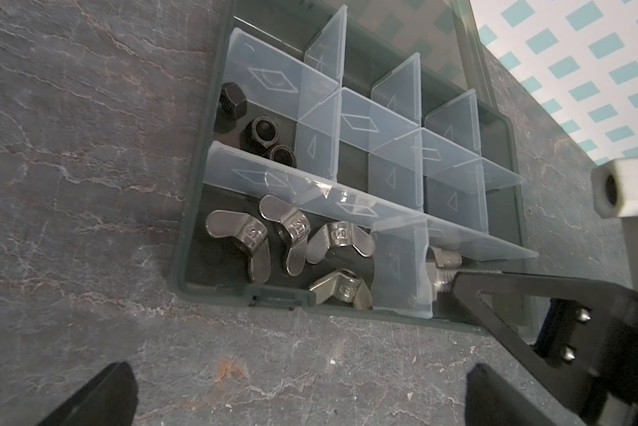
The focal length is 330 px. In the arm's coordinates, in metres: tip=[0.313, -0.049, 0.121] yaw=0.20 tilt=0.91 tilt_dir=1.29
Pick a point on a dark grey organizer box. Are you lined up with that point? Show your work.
Dark grey organizer box: pixel (197, 194)
Where the gripper would land if lowered vertically: (188, 349)
Gap right in the image ≈ -0.015 m (as if seen from straight overhead; perspective puts the point's pixel right of the landing spot)
Gap up in the image ≈ 0.069 m
Image right, in the arm's axes = (cos(yaw), sin(yaw)) = (cos(0.20), sin(0.20)) = (0.980, 0.199)
Image up, in the arm's axes = (-sin(yaw), cos(yaw)) = (-0.199, 0.980)
Move = gap right × image right + gap up × image up = -0.015 × (0.980, 0.199) + 0.069 × (-0.199, 0.980) = (-0.028, 0.065) m
New position = tip + move = (0.313, -0.049) + (-0.028, 0.065) = (0.285, 0.016) m
Length of the move = √((-0.028)² + 0.065²) = 0.071 m
Lined up (within 0.02 m)? 0.071 ≥ 0.02, so no
